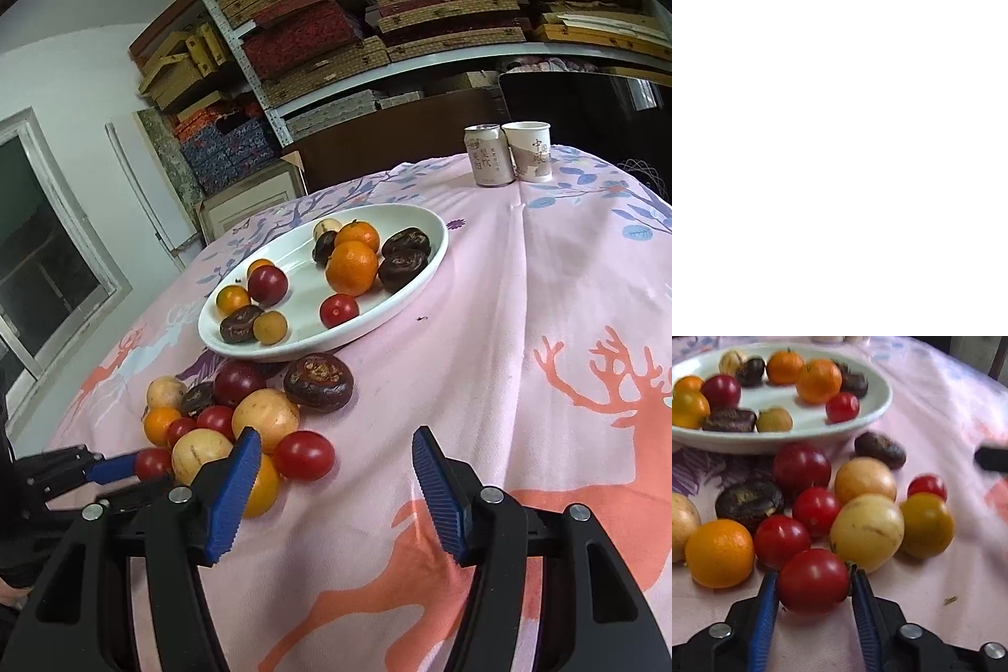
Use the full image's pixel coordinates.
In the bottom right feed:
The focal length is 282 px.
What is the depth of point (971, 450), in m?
0.25
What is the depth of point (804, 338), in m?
0.51
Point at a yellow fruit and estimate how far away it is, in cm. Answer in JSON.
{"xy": [866, 532], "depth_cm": 13.1}
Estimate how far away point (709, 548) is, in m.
0.13
